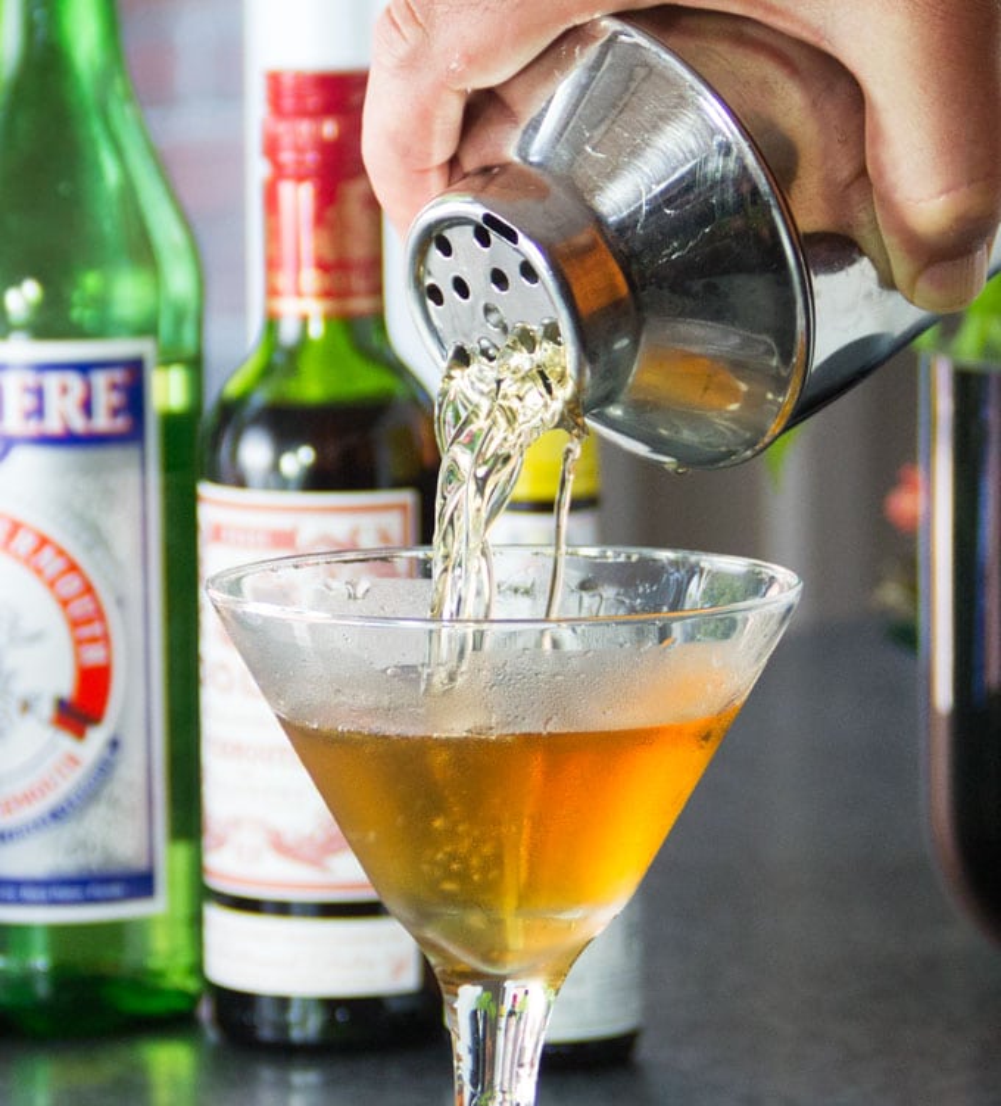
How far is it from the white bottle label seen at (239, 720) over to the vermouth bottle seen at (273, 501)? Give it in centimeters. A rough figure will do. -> 6
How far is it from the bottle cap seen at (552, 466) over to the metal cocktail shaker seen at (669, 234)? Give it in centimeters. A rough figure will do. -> 15
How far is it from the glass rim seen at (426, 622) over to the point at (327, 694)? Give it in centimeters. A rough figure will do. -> 4
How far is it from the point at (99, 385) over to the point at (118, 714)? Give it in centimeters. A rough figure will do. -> 8
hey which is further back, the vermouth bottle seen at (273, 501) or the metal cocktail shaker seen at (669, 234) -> vermouth bottle
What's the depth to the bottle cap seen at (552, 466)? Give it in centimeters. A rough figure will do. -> 81
